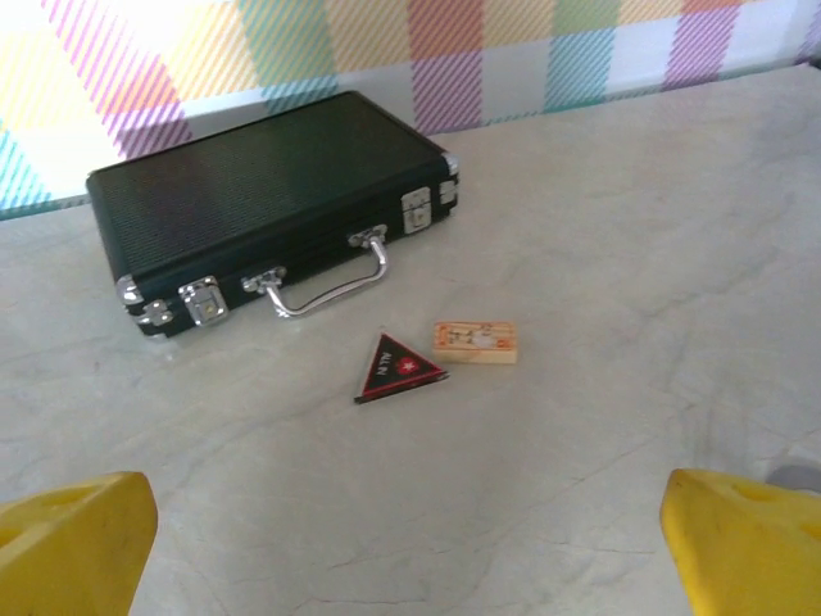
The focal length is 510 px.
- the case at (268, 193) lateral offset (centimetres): left 11.3
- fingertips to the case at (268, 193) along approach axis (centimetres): 35.5
